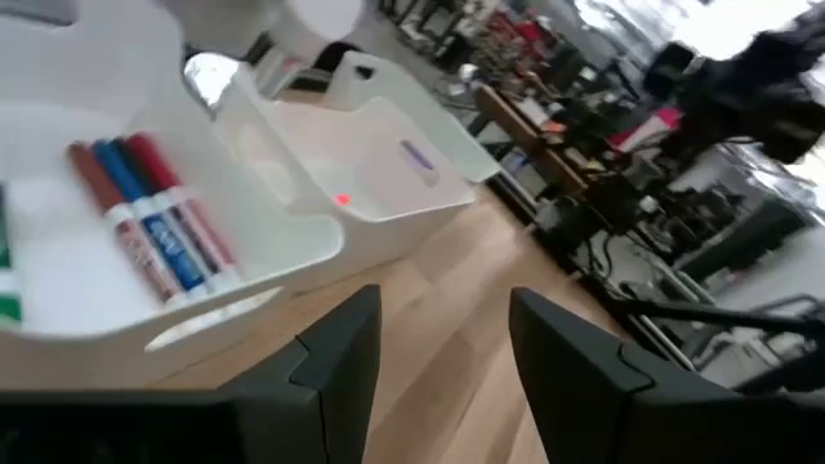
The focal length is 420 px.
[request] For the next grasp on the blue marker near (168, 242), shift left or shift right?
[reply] left
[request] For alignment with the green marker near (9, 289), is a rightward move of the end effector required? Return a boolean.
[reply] False
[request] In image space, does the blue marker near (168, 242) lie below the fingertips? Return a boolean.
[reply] False
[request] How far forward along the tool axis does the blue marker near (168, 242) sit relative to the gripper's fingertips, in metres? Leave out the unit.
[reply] 0.11
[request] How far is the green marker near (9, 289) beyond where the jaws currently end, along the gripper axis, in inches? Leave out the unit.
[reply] 2
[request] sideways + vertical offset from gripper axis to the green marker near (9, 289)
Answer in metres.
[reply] 0.17 left; 0.02 down
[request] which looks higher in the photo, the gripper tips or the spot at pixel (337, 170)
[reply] The spot at pixel (337, 170)
